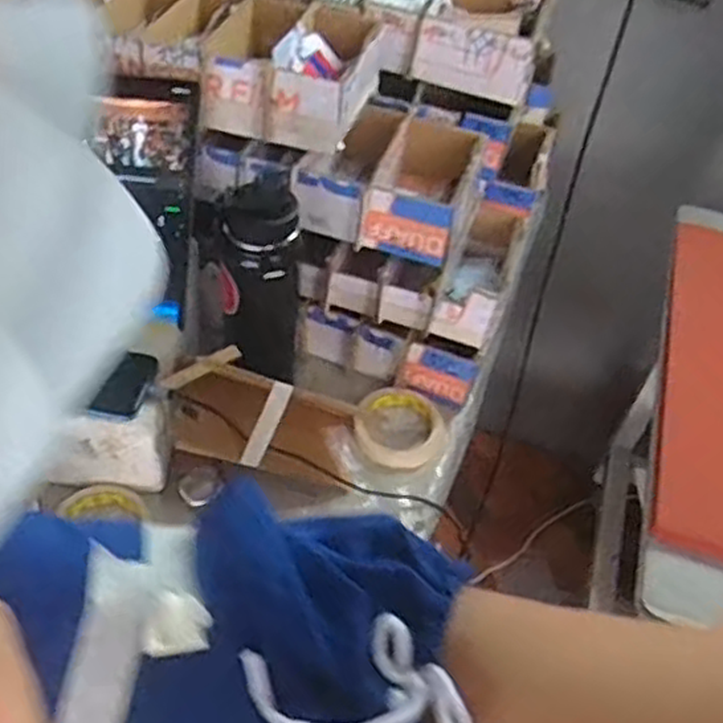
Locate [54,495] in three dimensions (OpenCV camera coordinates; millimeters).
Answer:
(-299, 131, 760)

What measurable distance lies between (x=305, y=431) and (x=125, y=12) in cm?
51.0

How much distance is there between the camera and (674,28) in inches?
48.59

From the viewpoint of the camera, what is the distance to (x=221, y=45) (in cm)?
88.6

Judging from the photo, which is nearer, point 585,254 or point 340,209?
point 340,209

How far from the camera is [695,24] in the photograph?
118.6cm

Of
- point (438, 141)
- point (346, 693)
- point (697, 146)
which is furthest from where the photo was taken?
point (697, 146)

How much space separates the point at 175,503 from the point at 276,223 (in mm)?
296

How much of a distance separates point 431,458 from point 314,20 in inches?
19.64

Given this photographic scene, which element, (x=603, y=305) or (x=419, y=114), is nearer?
(x=419, y=114)

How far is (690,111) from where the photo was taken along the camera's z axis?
1274mm

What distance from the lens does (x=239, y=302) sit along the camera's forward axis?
2.510 feet

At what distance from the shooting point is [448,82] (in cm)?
93.0

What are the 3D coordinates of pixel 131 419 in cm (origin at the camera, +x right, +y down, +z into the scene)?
(-20.9, 5.2, 71.1)

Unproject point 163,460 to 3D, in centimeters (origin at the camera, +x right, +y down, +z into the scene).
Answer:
(-19.0, 9.5, 75.1)

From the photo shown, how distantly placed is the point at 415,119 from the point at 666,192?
2.348 ft

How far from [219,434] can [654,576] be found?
1.322 ft

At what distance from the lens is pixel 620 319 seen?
172.3 centimetres

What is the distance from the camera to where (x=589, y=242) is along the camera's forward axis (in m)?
1.635

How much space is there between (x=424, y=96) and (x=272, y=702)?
82.8cm

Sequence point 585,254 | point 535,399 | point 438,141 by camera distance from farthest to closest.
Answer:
point 535,399
point 585,254
point 438,141

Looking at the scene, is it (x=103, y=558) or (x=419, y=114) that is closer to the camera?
(x=103, y=558)

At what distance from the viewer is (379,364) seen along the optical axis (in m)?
0.912
